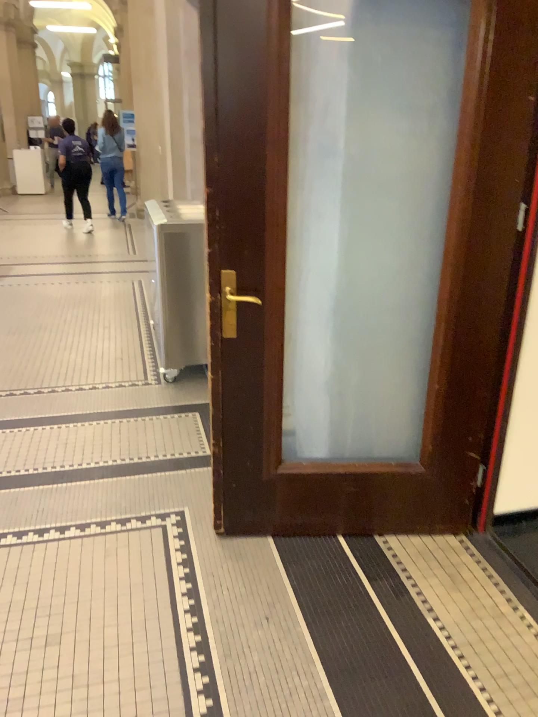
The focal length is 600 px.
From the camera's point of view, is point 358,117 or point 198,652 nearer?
point 198,652

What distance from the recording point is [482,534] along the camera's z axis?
2408 millimetres

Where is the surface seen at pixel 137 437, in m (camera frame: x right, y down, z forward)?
(-0.71, 0.43, 3.19)

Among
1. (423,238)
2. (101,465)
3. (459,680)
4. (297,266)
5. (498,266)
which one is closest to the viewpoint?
(459,680)

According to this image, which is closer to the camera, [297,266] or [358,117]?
[358,117]

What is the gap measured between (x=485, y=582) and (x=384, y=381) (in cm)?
82

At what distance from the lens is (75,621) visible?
198 centimetres

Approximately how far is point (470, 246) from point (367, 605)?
1.27m

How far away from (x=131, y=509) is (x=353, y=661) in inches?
44.8

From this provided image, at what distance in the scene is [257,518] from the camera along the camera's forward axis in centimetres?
237

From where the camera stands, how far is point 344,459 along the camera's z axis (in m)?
2.54

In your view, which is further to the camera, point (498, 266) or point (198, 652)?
point (498, 266)

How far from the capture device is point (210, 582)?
7.07ft

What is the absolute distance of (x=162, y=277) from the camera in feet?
11.7

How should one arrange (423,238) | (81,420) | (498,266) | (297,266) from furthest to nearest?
(81,420) > (297,266) > (423,238) > (498,266)

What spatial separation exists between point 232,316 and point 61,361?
2.53m

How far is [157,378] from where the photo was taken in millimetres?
3877

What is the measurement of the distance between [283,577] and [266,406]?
63 centimetres

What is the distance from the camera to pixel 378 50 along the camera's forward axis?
6.52 feet

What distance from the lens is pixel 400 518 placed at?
2396 mm

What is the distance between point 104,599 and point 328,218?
1.60 metres

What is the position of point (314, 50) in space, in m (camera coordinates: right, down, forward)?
(0.16, -1.14, 2.23)

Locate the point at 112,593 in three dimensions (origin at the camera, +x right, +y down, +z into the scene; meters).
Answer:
(-0.55, 0.83, 2.10)
